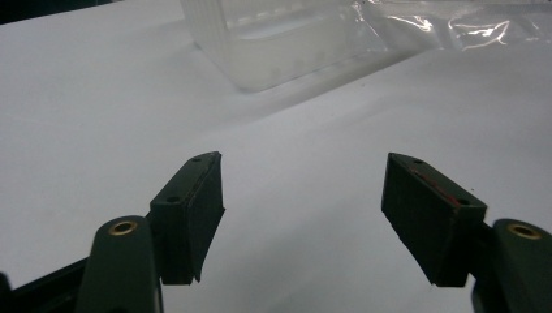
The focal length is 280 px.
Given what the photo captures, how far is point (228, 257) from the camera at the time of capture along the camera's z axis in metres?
0.157

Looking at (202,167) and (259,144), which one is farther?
(259,144)

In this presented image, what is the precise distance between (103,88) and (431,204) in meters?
0.278

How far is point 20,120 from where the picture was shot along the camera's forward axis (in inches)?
8.92

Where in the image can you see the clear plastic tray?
(274, 44)

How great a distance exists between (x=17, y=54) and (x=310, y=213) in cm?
34.0

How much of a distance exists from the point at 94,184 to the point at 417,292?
20.6cm

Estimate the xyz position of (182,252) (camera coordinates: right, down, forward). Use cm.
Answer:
(-2.4, 2.4, 7.1)

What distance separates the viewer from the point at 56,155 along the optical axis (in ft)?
0.668

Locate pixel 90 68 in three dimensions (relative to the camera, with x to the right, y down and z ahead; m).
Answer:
(-0.182, -0.086, 0.275)

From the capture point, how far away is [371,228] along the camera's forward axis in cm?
17.0

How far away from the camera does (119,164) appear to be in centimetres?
19.8

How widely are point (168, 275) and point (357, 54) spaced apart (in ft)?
0.935

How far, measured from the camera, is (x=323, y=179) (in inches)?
7.60

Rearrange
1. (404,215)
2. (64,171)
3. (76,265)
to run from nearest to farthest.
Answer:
(76,265)
(404,215)
(64,171)

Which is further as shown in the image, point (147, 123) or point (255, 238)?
point (147, 123)

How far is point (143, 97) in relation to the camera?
9.75 inches

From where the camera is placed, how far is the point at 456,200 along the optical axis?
68mm
